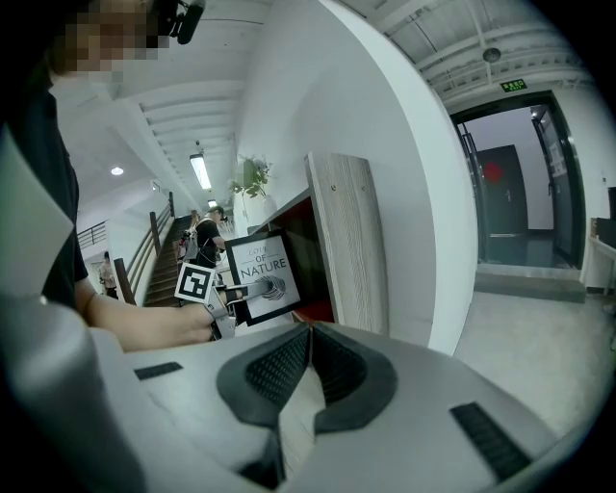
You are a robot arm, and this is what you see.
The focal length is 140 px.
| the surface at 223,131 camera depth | 157 cm. |
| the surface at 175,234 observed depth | 337 cm. |
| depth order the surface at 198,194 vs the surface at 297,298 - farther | The surface at 198,194. |
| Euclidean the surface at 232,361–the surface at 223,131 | 261 cm. |
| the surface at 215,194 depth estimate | 344 cm. |
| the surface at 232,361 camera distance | 5 cm. |
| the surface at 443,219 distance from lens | 19 cm. |
